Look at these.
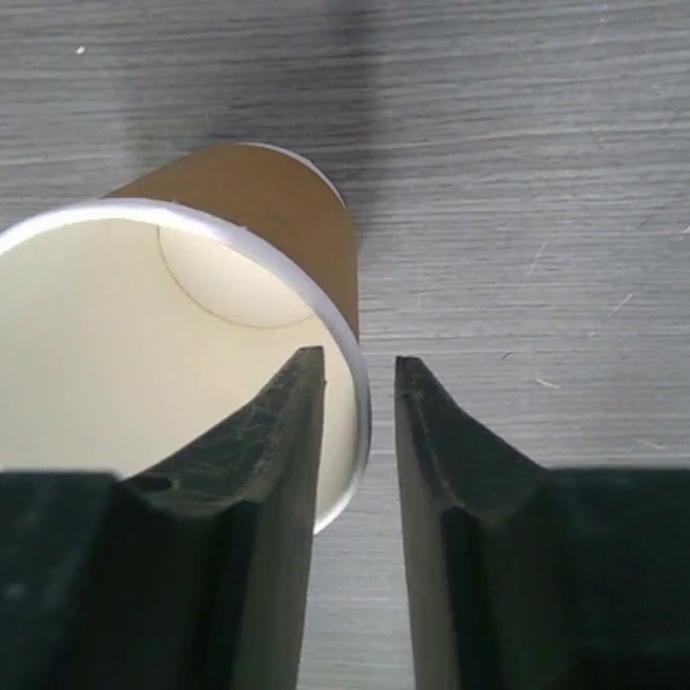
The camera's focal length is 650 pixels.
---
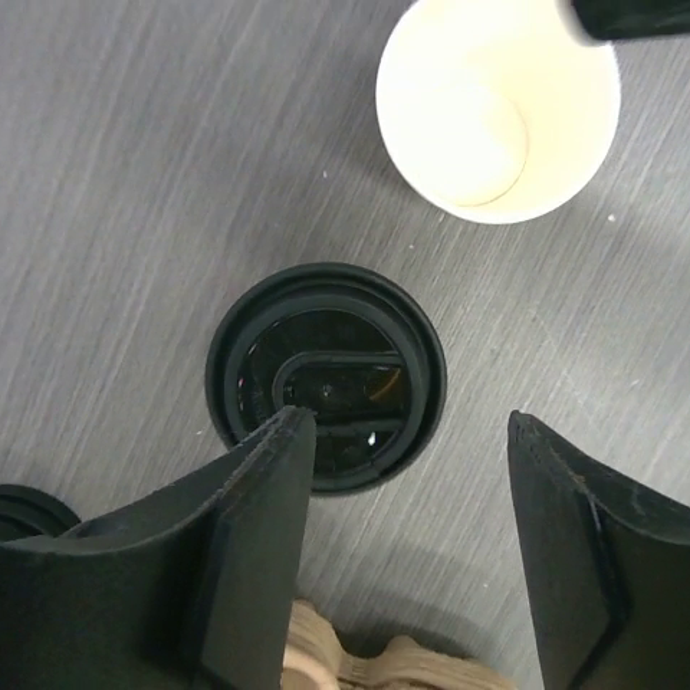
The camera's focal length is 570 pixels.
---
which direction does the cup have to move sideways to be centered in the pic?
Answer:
Left
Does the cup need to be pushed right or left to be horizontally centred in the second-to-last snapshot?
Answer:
Right
